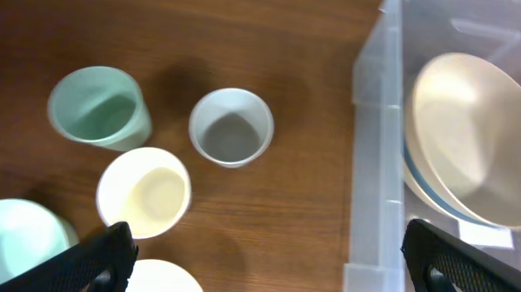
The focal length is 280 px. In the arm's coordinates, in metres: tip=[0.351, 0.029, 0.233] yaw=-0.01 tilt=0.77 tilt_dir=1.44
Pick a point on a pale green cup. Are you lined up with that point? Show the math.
Pale green cup: at (98, 113)
Going straight down, the gripper lands at: (245, 228)
Gap right in the image: about -0.173 m
Gap up in the image: about 0.124 m
Image right, in the arm's axes = (cos(yaw), sin(yaw)) = (cos(-0.01), sin(-0.01)) = (1.000, -0.010)
Image up, in the arm's axes = (-sin(yaw), cos(yaw)) = (0.010, 1.000)
Move = gap right * image right + gap up * image up = -0.173 * (1.000, -0.010) + 0.124 * (0.010, 1.000) = (-0.172, 0.126) m
Target = tip + move = (0.351, 0.029) + (-0.172, 0.126) = (0.179, 0.155) m
Distance to move = sqrt((-0.172)^2 + 0.126^2) = 0.213 m
Lined up (within 0.02 m)? 0.213 >= 0.02, so no
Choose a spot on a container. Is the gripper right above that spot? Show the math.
Container: at (473, 16)
Going straight down, the gripper lands at: (245, 228)
Gap right in the image: about 0.245 m
Gap up in the image: about 0.230 m
Image right, in the arm's axes = (cos(yaw), sin(yaw)) = (cos(-0.01), sin(-0.01)) = (1.000, -0.010)
Image up, in the arm's axes = (-sin(yaw), cos(yaw)) = (0.010, 1.000)
Move = gap right * image right + gap up * image up = 0.245 * (1.000, -0.010) + 0.230 * (0.010, 1.000) = (0.247, 0.228) m
Target = tip + move = (0.351, 0.029) + (0.247, 0.228) = (0.598, 0.257) m
Distance to move = sqrt(0.247^2 + 0.228^2) = 0.336 m
Lined up (within 0.02 m)? 0.336 >= 0.02, so no
